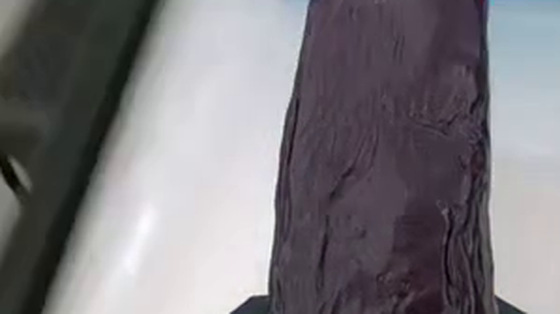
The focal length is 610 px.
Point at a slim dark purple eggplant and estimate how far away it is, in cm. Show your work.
Pixel: (392, 167)
Edges: (276, 220), (490, 223)
Size in the image = sqrt((490 - 276)**2 + (223 - 220)**2) = 214 px
True size ~ 2.9 cm
Depth = focal length * true size / size in the image = 610 * 2.9 / 214 = 8.3 cm
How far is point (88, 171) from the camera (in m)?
0.26
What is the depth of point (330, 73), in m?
0.08
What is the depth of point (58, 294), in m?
0.25
